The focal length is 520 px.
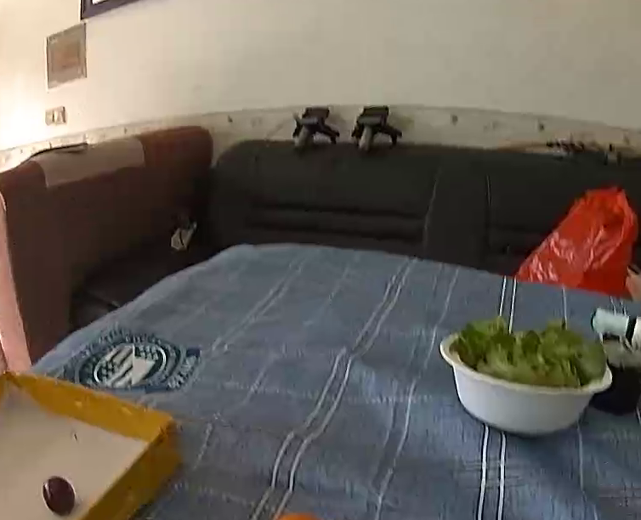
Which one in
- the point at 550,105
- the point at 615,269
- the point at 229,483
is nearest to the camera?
the point at 229,483

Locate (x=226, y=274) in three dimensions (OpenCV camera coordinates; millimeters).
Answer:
(-142, 20, 786)

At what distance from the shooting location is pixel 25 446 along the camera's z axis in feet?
1.328

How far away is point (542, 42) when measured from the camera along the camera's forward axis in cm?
154.5

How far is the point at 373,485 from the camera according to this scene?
0.341m

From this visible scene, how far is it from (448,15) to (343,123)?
547mm

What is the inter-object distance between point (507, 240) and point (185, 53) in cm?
151.8

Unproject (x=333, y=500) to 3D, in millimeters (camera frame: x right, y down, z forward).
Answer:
(7, 169, 342)

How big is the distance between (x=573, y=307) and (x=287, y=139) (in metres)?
1.533

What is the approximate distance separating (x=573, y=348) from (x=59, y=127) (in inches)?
107.88

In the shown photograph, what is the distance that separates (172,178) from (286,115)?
0.486 m

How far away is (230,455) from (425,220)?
1.286 metres

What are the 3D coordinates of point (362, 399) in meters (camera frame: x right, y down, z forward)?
(0.038, 0.127, 0.464)

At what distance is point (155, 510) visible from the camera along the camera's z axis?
13.33 inches

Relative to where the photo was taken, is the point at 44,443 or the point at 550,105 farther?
the point at 550,105

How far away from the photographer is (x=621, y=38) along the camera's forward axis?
4.680 feet

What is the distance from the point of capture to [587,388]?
1.167ft

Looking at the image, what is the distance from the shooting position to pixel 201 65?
2.062m

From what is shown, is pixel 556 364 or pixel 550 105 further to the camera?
pixel 550 105

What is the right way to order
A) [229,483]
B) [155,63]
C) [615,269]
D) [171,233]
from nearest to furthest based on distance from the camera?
[229,483], [615,269], [171,233], [155,63]

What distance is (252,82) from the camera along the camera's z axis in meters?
1.998

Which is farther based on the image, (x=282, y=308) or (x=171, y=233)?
(x=171, y=233)

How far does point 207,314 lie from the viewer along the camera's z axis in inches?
26.57
